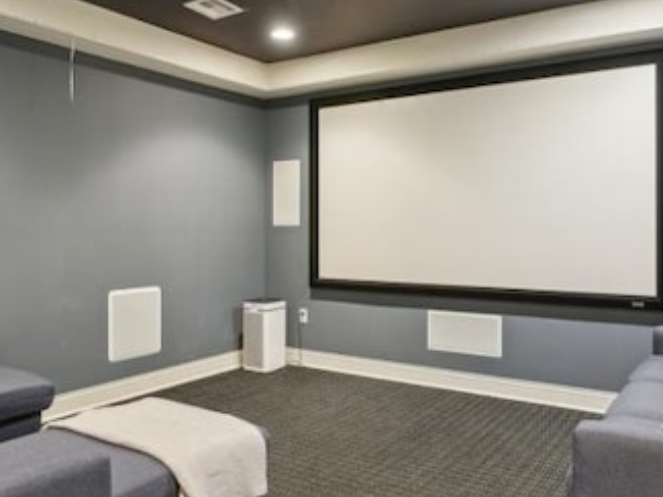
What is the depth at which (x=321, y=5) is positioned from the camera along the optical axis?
3899 millimetres

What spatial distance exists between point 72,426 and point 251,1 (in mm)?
2757

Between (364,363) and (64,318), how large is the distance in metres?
2.42

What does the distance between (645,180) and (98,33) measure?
379cm

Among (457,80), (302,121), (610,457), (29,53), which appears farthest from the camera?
(302,121)

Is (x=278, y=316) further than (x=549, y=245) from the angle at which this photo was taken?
Yes

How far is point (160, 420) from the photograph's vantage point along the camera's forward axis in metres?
2.46

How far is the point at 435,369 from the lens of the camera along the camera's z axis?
4.81 meters

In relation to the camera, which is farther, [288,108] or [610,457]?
[288,108]

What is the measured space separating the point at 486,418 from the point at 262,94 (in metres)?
3.43

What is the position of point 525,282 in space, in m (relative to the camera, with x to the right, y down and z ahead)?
(1.45, 0.24, 4.35)

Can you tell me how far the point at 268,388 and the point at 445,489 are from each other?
2125 millimetres

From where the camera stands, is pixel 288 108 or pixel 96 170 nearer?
pixel 96 170

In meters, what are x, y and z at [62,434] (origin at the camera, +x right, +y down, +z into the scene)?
(-0.99, 0.69, 2.26)

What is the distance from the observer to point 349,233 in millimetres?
5254

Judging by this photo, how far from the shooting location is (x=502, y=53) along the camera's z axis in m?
4.16

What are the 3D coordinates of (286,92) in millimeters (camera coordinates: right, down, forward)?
(-402, -1440, 5402)

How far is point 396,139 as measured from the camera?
4946 millimetres

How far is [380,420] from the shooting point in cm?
398

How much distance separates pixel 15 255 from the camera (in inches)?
153

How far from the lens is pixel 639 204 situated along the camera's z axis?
12.7ft

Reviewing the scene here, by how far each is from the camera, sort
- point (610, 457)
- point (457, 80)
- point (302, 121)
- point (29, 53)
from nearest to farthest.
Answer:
point (610, 457)
point (29, 53)
point (457, 80)
point (302, 121)

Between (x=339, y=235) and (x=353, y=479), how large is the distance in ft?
8.53
